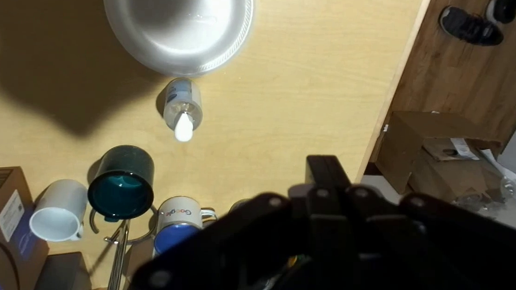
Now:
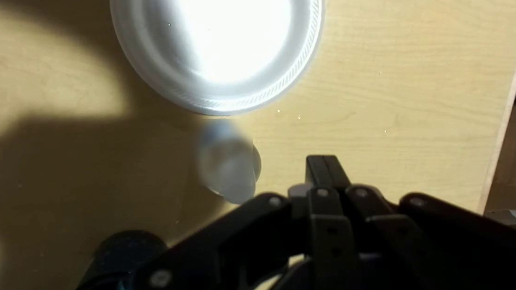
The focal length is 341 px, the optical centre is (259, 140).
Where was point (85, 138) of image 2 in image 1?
[92, 87]
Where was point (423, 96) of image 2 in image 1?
[331, 66]
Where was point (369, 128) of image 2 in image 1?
[290, 86]
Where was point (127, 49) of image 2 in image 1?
[117, 31]
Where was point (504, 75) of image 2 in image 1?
[395, 52]
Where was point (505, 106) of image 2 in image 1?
[395, 74]
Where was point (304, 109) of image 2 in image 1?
[242, 72]
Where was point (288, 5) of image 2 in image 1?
[230, 1]
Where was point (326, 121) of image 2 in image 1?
[258, 81]
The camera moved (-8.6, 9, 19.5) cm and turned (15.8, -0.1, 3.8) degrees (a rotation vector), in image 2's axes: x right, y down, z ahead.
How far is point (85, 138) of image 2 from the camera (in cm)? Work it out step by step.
Match in image 1: (92, 87)
Lens distortion: small
Without the rotation = (92, 87) rotated by (-15.8, 0.1, -3.8) degrees = (93, 193)
Disparity in y = 193 - 138 = 55 px
Pixels from centre = 193 - 140 = 53 px
Depth = (focal length * move down - pixels from centre * move ahead) / disparity = (341 * 9 - 53 * 19.5) / 55 = (3069 - 1033.5) / 55 = 2035.5 / 55 = 37.0 cm
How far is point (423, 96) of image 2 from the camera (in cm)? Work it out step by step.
Match in image 1: (331, 66)
Lens distortion: small
Without the rotation = (331, 66) rotated by (-15.8, 0.1, -3.8) degrees = (328, 157)
Disparity in x = 328 - 423 = -95 px
Pixels from centre = 328 - 259 = 69 px
Depth = (focal length * move right - pixels from centre * move ahead) / disparity = (341 * (-8.6) - 69 * 19.5) / (-95) = (-2932.6 - 1345.5) / (-95) = -4278.1 / (-95) = 45.0 cm
